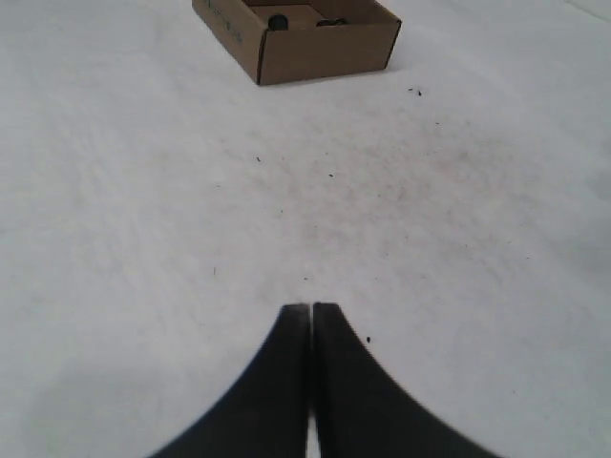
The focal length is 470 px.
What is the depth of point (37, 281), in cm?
24.4
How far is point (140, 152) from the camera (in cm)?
32.9
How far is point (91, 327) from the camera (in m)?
0.232
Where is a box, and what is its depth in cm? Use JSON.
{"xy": [320, 52], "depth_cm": 43.0}
